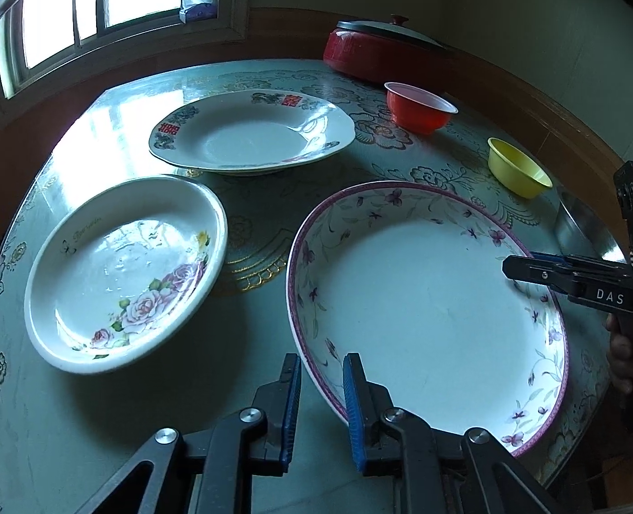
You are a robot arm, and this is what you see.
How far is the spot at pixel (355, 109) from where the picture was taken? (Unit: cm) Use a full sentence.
The camera sees the spot at pixel (355, 109) at a depth of 39.5 centimeters.
